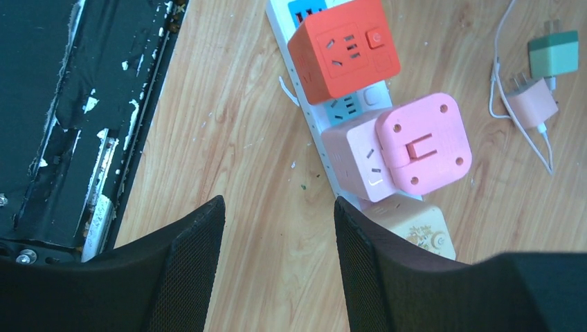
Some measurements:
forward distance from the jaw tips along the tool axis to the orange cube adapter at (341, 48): 4 in
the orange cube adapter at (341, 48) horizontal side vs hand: right
